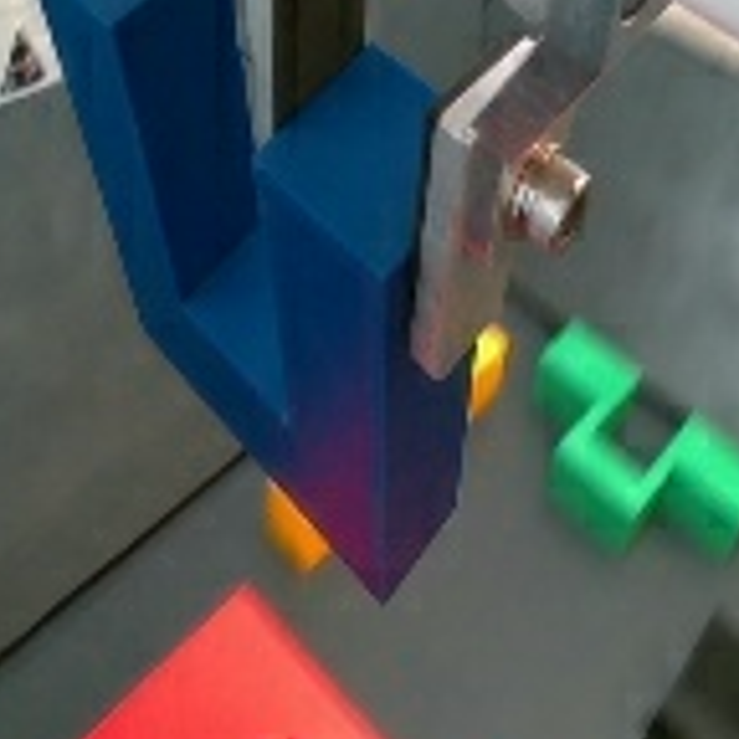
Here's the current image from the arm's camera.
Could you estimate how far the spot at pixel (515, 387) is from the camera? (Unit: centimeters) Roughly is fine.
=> 62 cm.
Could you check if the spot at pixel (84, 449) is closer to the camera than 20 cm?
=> No.
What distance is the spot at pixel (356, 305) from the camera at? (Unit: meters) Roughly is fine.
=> 0.13 m.
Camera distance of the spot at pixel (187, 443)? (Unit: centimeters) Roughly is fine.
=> 51 cm.
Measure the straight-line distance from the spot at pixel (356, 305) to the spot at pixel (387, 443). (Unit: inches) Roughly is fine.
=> 1 in.
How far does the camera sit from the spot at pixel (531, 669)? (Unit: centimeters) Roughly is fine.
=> 47 cm.
